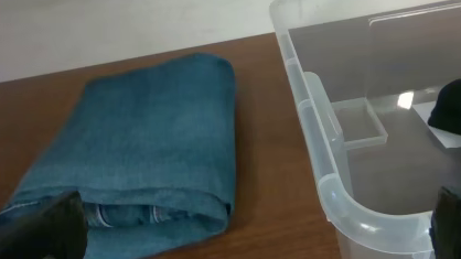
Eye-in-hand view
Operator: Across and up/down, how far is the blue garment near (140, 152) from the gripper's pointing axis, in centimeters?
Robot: 10.8 centimeters to the left, 12.4 centimeters down
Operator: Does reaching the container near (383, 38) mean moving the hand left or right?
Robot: Right
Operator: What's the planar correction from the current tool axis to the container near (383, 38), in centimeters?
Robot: 12.6 centimeters to the right, 5.1 centimeters down
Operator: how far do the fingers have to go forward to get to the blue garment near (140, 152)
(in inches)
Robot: Roughly 7.3 inches
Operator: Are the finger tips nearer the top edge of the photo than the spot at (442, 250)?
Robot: Yes
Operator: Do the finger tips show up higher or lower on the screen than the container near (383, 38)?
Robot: Lower
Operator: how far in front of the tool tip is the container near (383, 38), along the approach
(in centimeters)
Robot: Roughly 28.5 centimeters
